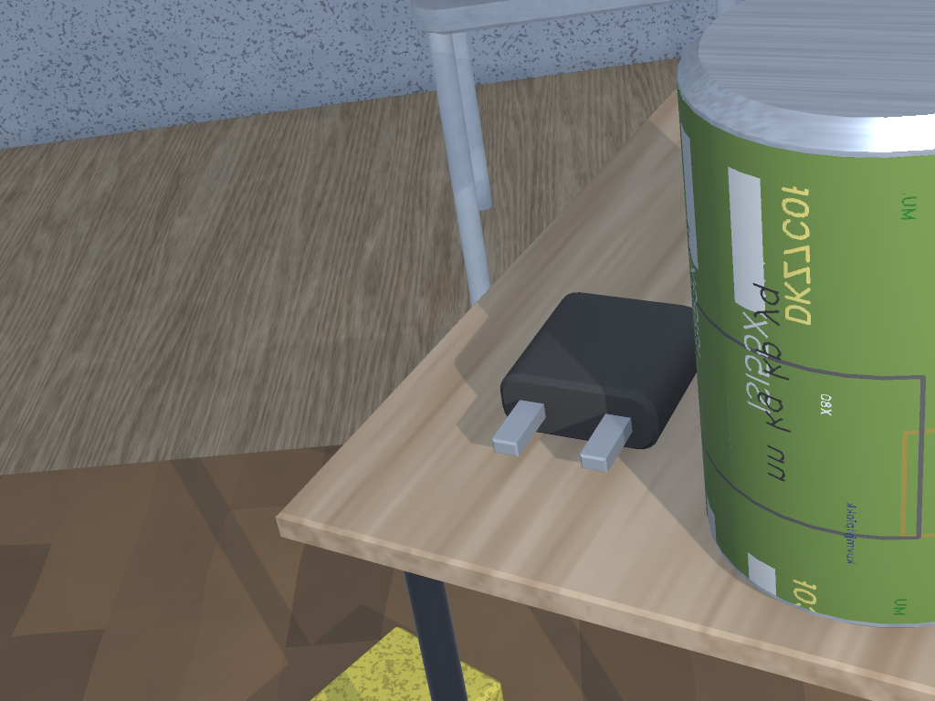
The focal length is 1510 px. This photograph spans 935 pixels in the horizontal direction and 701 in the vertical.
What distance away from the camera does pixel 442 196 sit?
233.1 cm

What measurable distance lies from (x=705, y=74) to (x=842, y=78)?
0.078 feet

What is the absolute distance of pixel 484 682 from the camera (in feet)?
1.899

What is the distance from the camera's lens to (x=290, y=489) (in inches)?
29.63

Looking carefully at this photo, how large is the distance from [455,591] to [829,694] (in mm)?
171

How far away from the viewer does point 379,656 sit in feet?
1.964

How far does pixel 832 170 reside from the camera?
0.789 ft

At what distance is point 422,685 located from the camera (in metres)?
0.582

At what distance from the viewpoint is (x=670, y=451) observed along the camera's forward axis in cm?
35.2

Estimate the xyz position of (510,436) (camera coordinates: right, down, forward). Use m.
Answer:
(0.010, 0.020, 0.348)

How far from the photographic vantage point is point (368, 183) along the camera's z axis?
94.68 inches

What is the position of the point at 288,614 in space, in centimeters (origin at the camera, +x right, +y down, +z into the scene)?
(-8.0, 11.9, 67.6)

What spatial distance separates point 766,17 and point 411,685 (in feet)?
1.210

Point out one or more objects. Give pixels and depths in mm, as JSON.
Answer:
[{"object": "plug", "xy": [600, 376], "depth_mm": 352}]

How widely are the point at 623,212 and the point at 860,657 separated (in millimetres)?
193

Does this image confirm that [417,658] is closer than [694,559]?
No

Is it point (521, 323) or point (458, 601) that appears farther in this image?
point (458, 601)

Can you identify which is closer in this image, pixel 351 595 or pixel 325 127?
pixel 351 595
